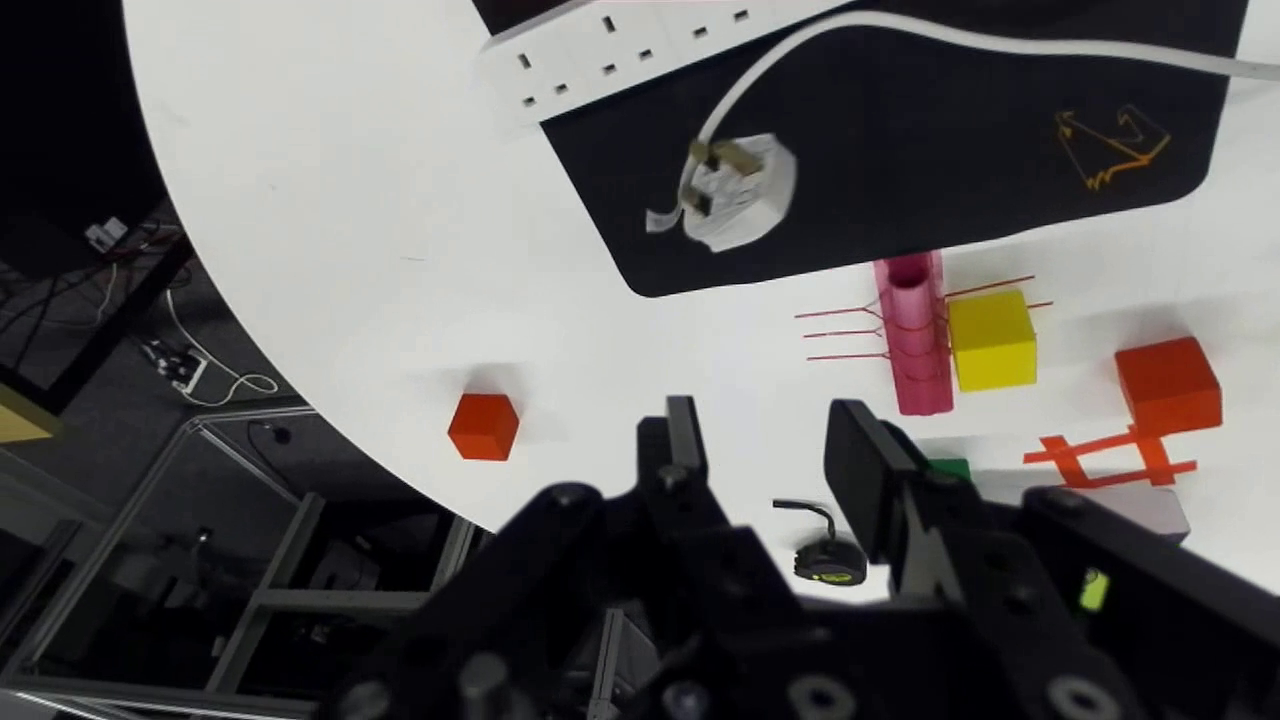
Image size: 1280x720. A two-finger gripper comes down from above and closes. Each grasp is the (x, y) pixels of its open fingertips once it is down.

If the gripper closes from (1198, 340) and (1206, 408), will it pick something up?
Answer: Yes

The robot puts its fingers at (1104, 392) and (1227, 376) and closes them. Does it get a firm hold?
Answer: Yes

